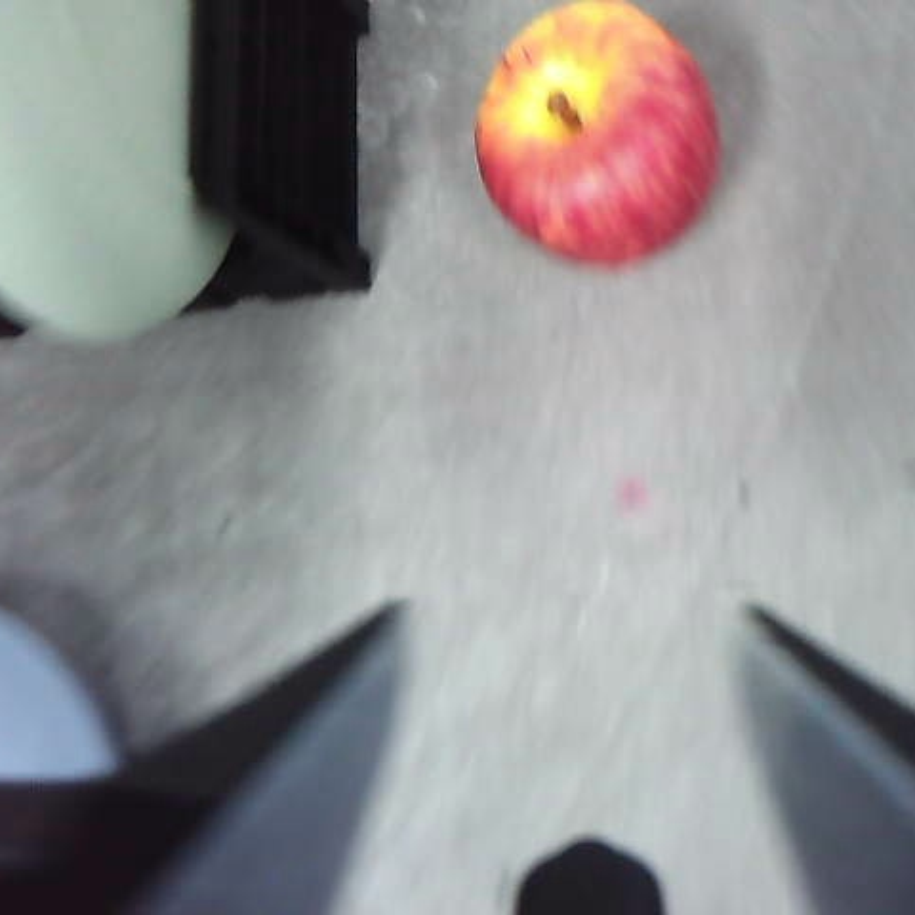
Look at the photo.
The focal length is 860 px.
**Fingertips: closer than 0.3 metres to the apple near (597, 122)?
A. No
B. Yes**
B

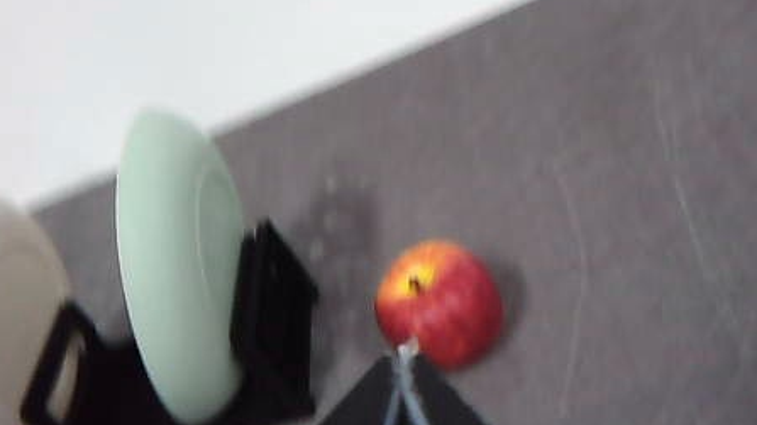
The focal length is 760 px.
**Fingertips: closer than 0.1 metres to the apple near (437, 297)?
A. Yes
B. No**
B

